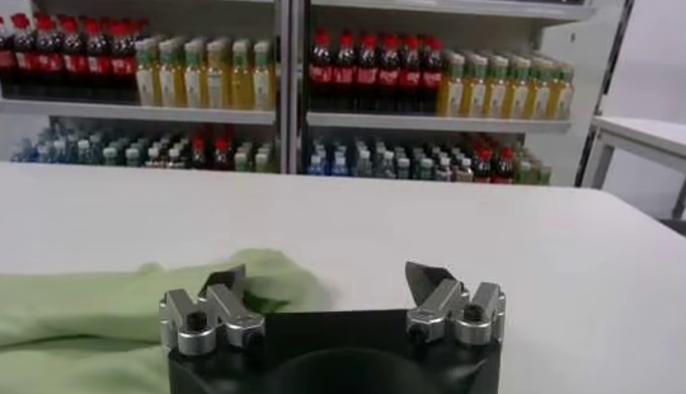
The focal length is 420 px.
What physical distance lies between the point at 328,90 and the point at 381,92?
170 millimetres

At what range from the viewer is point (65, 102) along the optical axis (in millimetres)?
1265

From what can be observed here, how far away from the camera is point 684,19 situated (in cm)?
179.1

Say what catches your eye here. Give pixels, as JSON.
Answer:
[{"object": "green cloth", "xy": [79, 333]}]

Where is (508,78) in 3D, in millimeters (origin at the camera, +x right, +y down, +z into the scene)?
(522, -373, 1325)

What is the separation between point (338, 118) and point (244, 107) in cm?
30.7

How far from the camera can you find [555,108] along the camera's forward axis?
4.432 ft

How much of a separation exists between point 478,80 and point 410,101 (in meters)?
0.216

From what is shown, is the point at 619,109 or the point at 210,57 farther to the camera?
the point at 619,109

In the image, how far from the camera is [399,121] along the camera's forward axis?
1.322 m

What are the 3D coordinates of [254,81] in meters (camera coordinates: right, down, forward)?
(-0.278, -0.360, 1.309)

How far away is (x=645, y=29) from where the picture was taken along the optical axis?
1.803 m

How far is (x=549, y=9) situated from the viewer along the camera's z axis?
49.69 inches

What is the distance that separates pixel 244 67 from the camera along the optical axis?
4.279ft

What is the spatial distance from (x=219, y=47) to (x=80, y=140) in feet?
1.875

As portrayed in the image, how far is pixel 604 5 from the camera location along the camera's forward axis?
49.24 inches

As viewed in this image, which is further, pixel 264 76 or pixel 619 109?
pixel 619 109
